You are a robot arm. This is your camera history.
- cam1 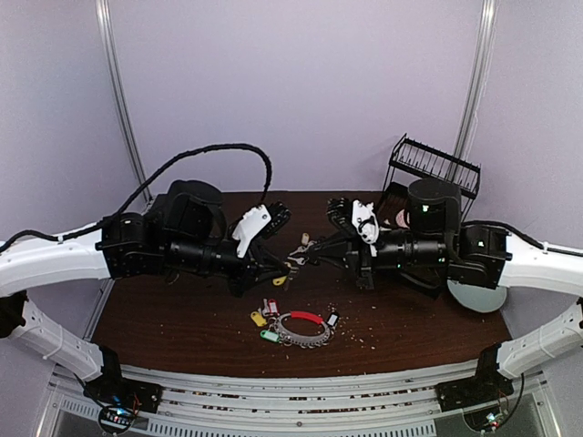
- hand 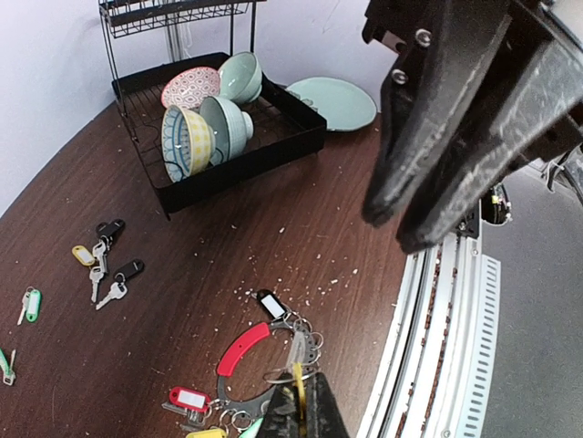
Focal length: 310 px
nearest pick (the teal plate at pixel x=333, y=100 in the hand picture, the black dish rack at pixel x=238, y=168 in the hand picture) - the black dish rack
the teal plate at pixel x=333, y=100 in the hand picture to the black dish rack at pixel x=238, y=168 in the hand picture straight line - 32.4 centimetres
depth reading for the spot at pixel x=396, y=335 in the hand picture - 35.7 centimetres
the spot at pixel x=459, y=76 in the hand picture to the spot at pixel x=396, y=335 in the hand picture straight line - 35.3 centimetres
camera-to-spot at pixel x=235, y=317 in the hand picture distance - 35.6 centimetres
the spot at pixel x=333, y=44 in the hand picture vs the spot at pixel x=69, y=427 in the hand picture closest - the spot at pixel x=69, y=427 in the hand picture
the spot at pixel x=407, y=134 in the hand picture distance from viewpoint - 6.4 centimetres
